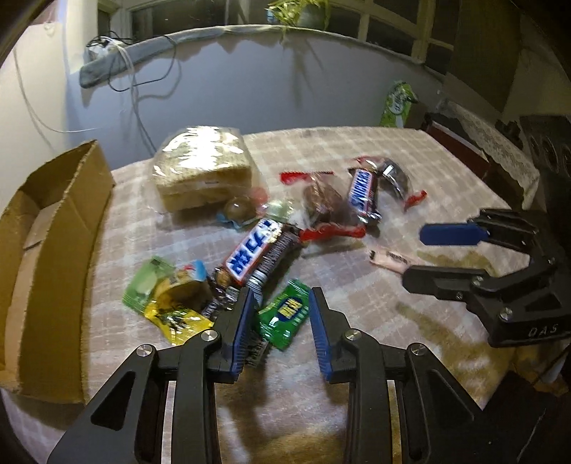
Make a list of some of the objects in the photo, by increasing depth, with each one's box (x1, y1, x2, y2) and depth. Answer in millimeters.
- yellow candy wrapper: [144, 298, 213, 346]; 116 mm
- green snack packet: [256, 279, 310, 350]; 123 mm
- green snack packet: [122, 256, 175, 314]; 129 mm
- snickers bar: [214, 218, 300, 305]; 136 mm
- red clear snack package: [280, 171, 366, 242]; 153 mm
- packaged bread loaf: [152, 126, 256, 212]; 155 mm
- snickers bar: [348, 168, 381, 225]; 186 mm
- green snack packet: [262, 198, 295, 223]; 191 mm
- red clear snack package: [355, 156, 428, 212]; 213 mm
- green snack packet: [380, 81, 418, 128]; 669 mm

